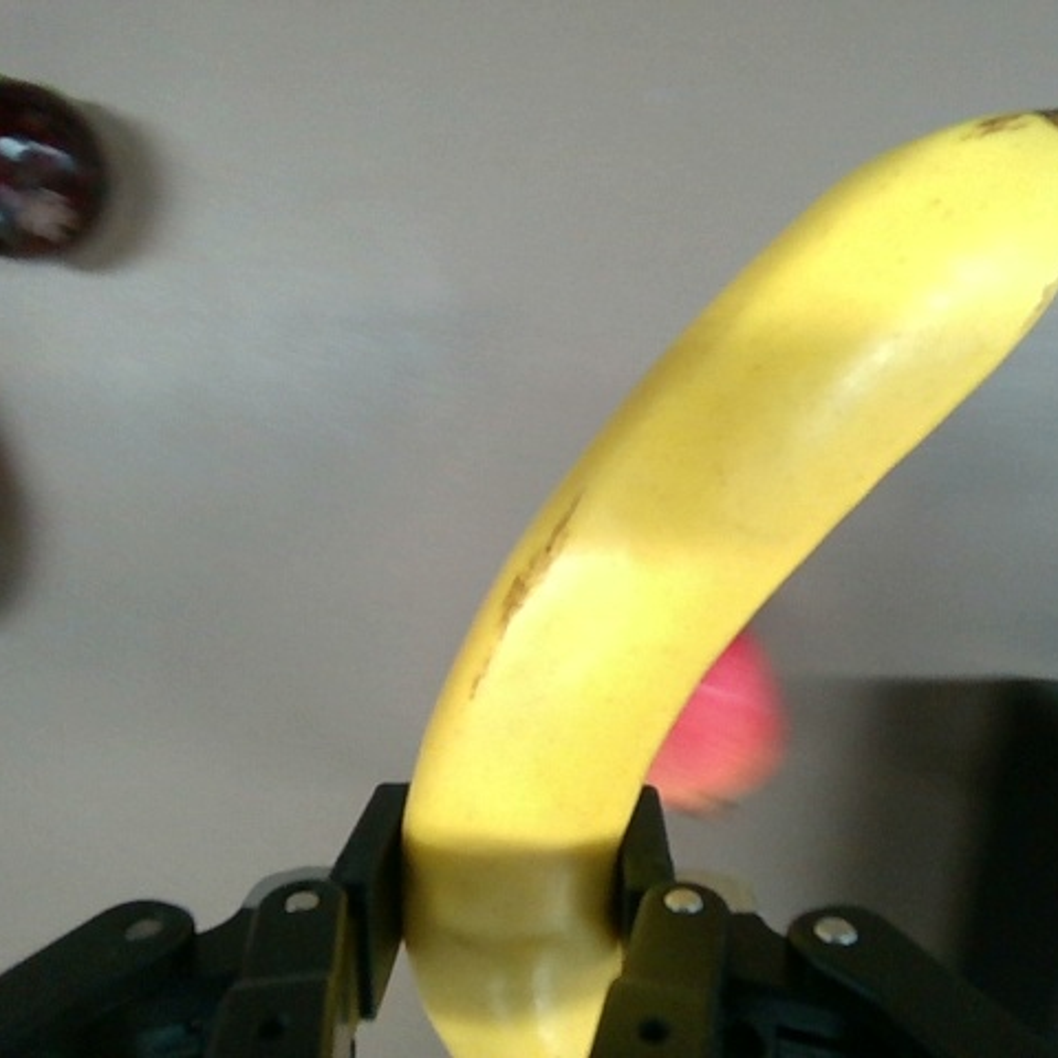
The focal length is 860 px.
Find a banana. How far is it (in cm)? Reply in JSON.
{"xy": [876, 314], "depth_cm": 11.3}
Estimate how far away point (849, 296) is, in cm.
11.4
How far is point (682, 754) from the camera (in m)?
0.291
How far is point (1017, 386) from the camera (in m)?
0.333
